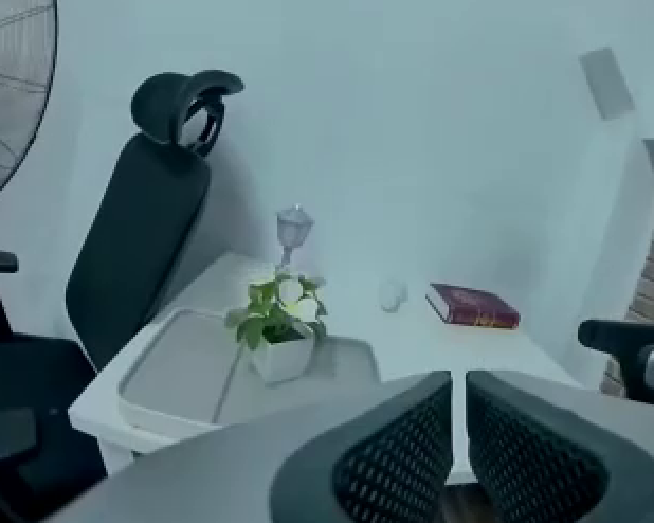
1. Identify whichever of the point at (369, 276) and the flower at (284, 308) lies farther from the camera.
Probably the point at (369, 276).
2. Please tell me the depth of the point at (407, 202) as seen from the camera. No need to be exact.
Somewhere near 32 inches.
3. Please tell me whether the point at (523, 409) or the point at (616, 291) is farther from the camera.
I'd go with the point at (616, 291).
4. what depth is the point at (297, 75) at
No need to be exact.
30 inches or so.
5. Could you work out the distance between the flower at (284, 308) and the point at (523, 409)? No need to be exact.
About 13 inches.
6. closer one? the point at (250, 20) / the point at (284, 354)
The point at (284, 354) is in front.
7. How far off is the point at (297, 75) from the point at (616, 291)? No need to be exact.
Looks like 44 inches.
8. Kindly provide the distance between the point at (250, 20) and the point at (407, 202). No need to be exact.
They're about 25 inches apart.
